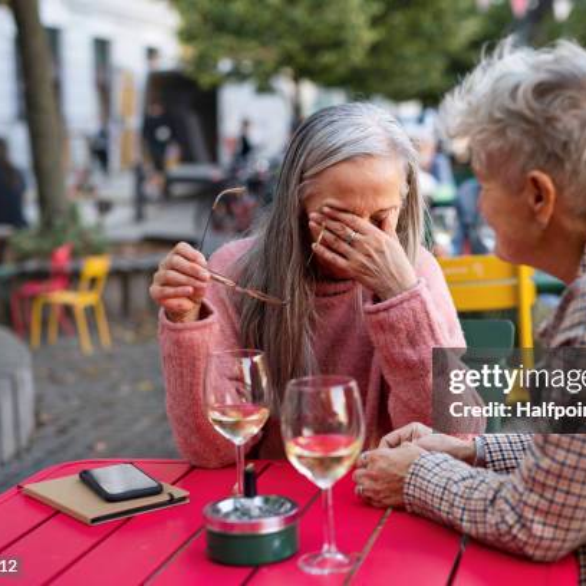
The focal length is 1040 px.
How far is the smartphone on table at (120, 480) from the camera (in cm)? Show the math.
Opposite edges: (79, 474), (162, 490)
True size ~ 16.4 cm
Size in the image = sqrt((162 - 79)**2 + (490 - 474)**2) = 85 px
Distance from the camera = focal length * true size / size in the image = 1040 * 16.4 / 85 = 200.7 cm
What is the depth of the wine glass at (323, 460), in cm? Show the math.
Opposite edges: (322, 376), (322, 575)
True size ~ 30.3 cm
Size in the image = 575 - 376 = 199 px
Distance from the camera = focal length * true size / size in the image = 1040 * 30.3 / 199 = 158.4 cm
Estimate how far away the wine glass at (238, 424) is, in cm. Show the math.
Opposite edges: (238, 349), (238, 495)
True size ~ 25.6 cm
Size in the image = 495 - 349 = 146 px
Distance from the camera = focal length * true size / size in the image = 1040 * 25.6 / 146 = 182.4 cm
